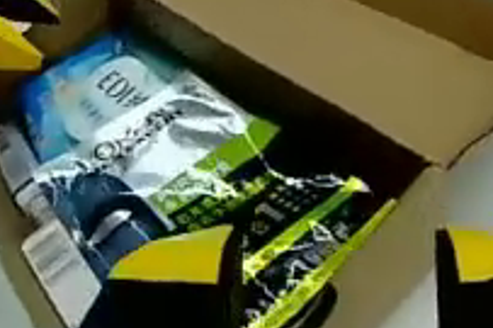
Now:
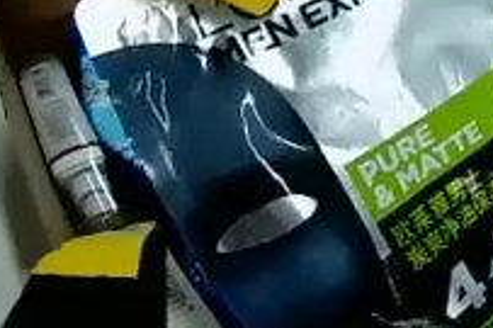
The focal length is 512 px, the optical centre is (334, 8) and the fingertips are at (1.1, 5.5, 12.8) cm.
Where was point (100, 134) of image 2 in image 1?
[46, 167]
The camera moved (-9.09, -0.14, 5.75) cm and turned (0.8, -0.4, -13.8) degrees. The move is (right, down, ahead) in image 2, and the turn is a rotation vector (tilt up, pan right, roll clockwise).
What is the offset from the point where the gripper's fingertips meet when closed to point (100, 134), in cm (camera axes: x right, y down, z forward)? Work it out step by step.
In image 1: (46, 167)
Lens distortion: too large to triangulate
Estimated depth ≈ 21.9 cm
Right of the camera ≈ -11.1 cm
Down from the camera ≈ 6.0 cm
From the fingertips = (right, down, depth) − fingertips = (-11.1, 6.0, 21.9) − (1.1, 5.5, 12.8) = (-12.2, 0.5, 9.1) cm
Between the fingers? no
